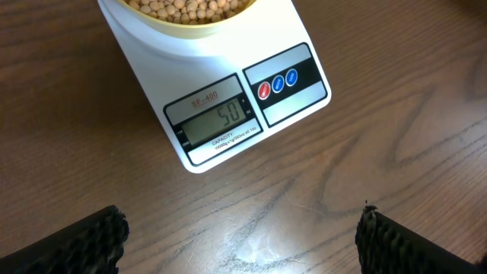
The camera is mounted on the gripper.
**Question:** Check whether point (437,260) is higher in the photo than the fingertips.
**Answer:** no

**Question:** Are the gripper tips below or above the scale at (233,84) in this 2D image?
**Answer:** below

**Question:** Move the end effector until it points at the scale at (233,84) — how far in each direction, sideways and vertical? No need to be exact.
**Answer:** left: 1cm / up: 2cm

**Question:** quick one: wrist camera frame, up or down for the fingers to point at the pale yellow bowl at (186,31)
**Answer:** up

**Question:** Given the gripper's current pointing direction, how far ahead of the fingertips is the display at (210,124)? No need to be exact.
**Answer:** 12cm

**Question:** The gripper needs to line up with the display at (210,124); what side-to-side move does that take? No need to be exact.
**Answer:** left: 3cm

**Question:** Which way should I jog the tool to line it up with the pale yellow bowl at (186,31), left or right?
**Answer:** left

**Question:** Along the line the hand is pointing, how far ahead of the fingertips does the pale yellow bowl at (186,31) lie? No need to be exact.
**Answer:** 11cm

